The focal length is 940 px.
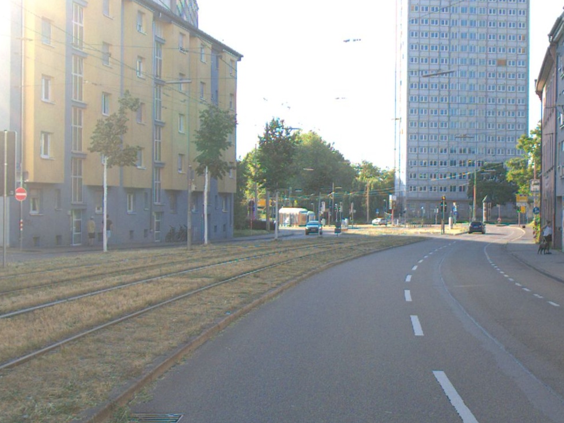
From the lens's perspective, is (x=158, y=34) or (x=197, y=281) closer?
(x=197, y=281)

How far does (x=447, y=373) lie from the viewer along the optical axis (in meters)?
9.42

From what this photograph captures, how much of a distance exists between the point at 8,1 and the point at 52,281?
3122 centimetres

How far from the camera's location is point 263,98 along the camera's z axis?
116 ft

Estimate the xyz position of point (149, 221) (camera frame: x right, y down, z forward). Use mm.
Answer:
(-8947, 628, 64597)

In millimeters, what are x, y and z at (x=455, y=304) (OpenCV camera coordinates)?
(3307, 1689, 17773)

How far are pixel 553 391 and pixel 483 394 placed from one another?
2.42ft

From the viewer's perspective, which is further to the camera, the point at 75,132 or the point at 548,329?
the point at 75,132

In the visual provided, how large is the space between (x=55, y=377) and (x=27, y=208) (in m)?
41.8

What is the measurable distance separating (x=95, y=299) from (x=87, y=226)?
41.3 metres

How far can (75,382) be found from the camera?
7863mm

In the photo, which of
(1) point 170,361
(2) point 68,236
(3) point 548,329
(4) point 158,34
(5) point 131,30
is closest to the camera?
(1) point 170,361

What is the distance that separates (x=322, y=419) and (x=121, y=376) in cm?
208

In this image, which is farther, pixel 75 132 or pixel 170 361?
pixel 75 132

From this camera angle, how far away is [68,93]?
52968 mm

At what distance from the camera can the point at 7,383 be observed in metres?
7.87

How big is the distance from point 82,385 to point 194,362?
86.2 inches

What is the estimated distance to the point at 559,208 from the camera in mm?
55063

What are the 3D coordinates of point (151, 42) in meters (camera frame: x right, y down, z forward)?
(-8.62, -10.74, 63.33)

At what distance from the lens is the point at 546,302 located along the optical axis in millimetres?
18303

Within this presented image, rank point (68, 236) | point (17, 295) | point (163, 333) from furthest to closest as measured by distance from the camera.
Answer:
point (68, 236), point (17, 295), point (163, 333)

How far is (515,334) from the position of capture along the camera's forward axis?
12737mm

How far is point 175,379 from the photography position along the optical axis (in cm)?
899
